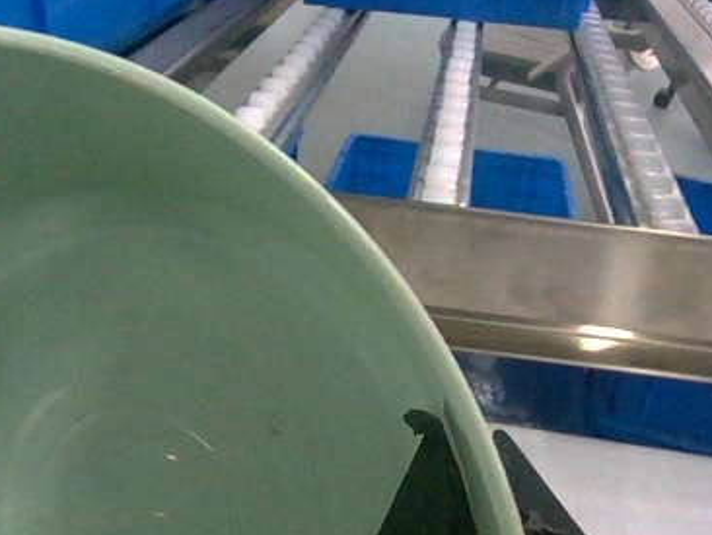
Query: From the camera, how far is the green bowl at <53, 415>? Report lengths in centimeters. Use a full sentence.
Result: Seen from the camera, the green bowl at <53, 415> lies at a depth of 11.9 centimeters.
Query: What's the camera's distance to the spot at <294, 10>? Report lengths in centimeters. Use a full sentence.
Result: From where the picture was taken, the spot at <294, 10> is about 95.2 centimeters away.
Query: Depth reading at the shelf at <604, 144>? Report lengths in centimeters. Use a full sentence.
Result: From the viewpoint of this photo, the shelf at <604, 144> is 64.0 centimeters away.
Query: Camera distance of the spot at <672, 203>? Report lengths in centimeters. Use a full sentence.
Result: Along the camera's viewing axis, the spot at <672, 203> is 48.8 centimeters out.
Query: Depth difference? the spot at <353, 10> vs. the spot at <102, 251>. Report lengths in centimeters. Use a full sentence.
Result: In this image, the spot at <353, 10> is behind the spot at <102, 251> by roughly 81.0 centimeters.
